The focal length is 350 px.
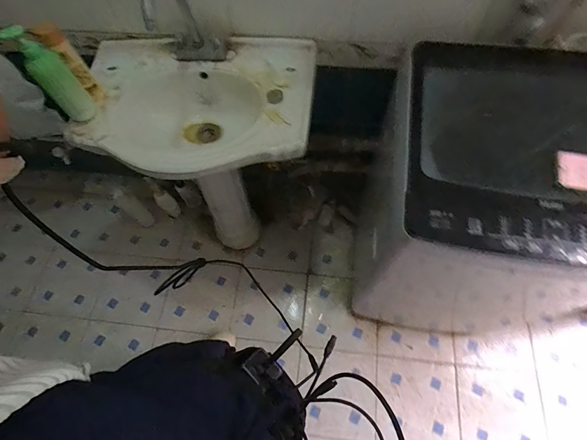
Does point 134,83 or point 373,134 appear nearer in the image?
point 134,83

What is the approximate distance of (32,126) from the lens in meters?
1.178

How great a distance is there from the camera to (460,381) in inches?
51.08

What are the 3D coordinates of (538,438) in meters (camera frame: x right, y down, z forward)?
(0.833, 0.744, 1.177)

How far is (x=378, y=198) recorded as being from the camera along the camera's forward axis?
143.1 cm

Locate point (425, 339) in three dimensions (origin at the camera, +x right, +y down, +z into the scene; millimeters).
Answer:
(515, 469, 1351)

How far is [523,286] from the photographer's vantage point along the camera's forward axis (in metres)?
1.098

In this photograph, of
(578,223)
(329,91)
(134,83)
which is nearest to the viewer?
(578,223)

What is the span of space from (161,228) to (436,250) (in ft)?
3.861

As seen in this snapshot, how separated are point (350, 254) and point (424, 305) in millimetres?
358

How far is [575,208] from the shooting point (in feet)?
2.088

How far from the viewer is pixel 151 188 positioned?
151.9cm

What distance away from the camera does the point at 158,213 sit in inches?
62.12

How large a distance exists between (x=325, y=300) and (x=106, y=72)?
1.109m

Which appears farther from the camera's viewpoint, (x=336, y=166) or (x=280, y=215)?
(x=280, y=215)

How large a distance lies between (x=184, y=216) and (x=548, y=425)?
1.644 m

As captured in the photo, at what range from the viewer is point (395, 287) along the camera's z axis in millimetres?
1268

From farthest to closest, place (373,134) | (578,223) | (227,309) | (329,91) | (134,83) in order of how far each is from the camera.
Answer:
(227,309), (373,134), (329,91), (134,83), (578,223)

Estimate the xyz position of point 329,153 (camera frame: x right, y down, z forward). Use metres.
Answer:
(0.139, -0.259, 1.344)

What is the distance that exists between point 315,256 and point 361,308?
0.305 meters

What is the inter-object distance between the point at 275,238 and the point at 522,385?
1.102 metres

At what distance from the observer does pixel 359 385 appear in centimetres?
134.6

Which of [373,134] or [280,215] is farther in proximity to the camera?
[280,215]
